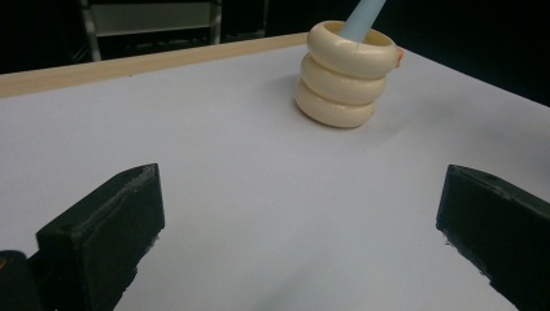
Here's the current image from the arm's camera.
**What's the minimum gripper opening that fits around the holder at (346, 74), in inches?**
Approx. 3.8 in.

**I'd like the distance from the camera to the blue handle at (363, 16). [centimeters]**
Approx. 29.9 cm.

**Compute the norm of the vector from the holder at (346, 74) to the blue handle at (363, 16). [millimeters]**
Approx. 67 mm.

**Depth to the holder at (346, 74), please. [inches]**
Approx. 11.6 in.

